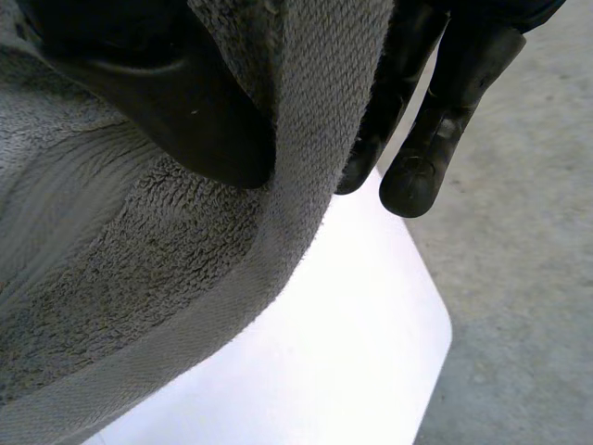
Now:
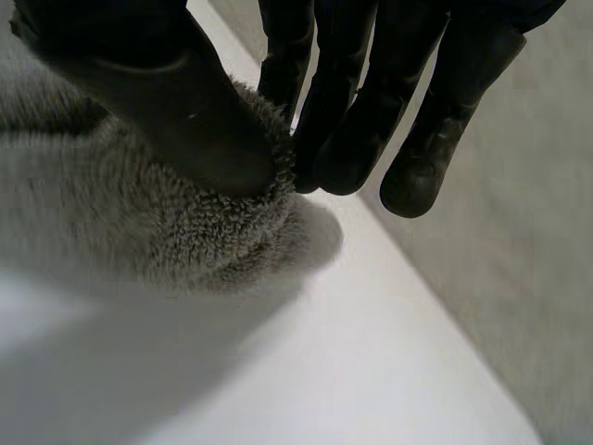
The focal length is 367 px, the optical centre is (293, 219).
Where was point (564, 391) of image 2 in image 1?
[484, 294]
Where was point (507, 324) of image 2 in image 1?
[450, 232]
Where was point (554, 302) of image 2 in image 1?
[495, 218]
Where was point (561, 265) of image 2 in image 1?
[509, 185]
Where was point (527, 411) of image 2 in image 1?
[450, 305]
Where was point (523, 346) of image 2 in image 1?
[460, 253]
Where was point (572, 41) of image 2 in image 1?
out of view
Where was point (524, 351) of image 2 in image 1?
[460, 257]
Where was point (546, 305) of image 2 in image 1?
[487, 220]
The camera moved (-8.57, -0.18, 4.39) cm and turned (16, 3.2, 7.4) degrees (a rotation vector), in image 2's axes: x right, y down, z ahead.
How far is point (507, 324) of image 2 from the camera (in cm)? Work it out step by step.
In image 1: (450, 232)
Lens distortion: small
Without the rotation = (450, 232) rotated by (-16, -3.2, -7.4) degrees = (439, 317)
Parallax in x = 439 - 507 = -68 px
Pixels from centre = 439 - 293 = 146 px
Depth = (focal length * move right - pixels from centre * move ahead) / parallax = (367 * (-8.57) - 146 * 4.39) / (-68) = (-3145.19 - 640.94) / (-68) = -3786.13 / (-68) = 55.7 cm
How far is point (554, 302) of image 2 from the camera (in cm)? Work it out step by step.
In image 1: (495, 218)
Lens distortion: small
Without the rotation = (495, 218) rotated by (-16, -3.2, -7.4) degrees = (479, 296)
Parallax in x = 479 - 554 = -75 px
Pixels from centre = 479 - 293 = 186 px
Depth = (focal length * move right - pixels from centre * move ahead) / parallax = (367 * (-8.57) - 186 * 4.39) / (-75) = (-3145.19 - 816.54) / (-75) = -3961.73 / (-75) = 52.8 cm
